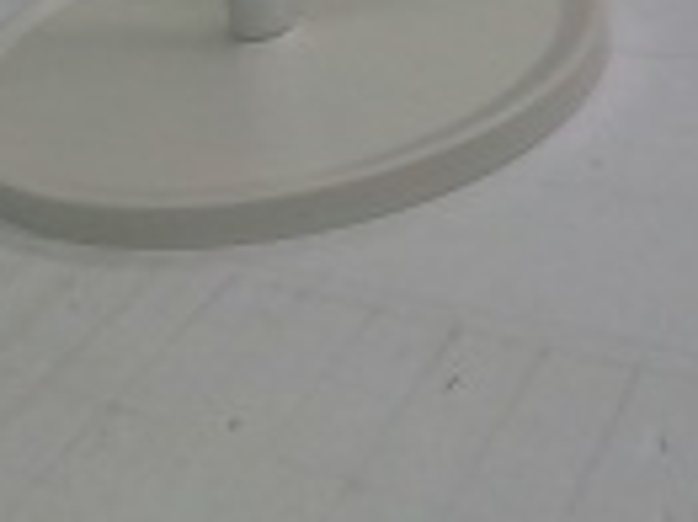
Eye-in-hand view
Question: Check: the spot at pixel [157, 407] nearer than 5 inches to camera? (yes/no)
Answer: no

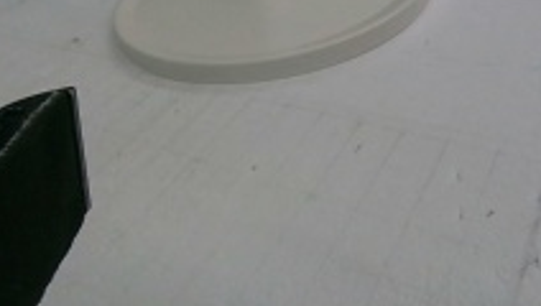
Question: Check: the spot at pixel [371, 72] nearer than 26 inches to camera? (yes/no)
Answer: yes

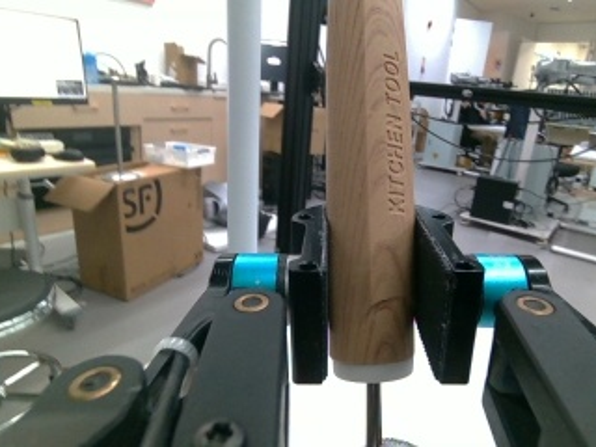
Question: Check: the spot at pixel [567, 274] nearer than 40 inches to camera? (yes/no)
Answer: no

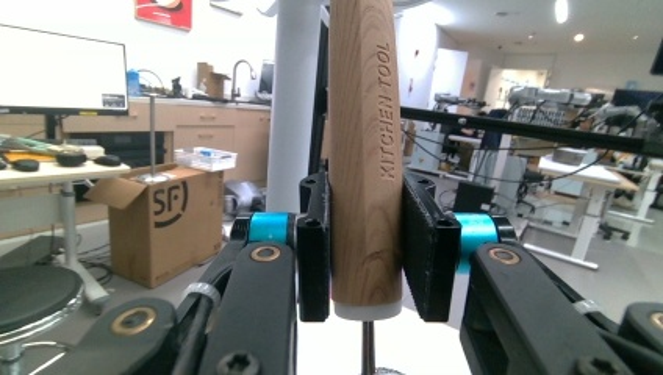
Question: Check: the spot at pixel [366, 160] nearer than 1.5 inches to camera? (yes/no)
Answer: no

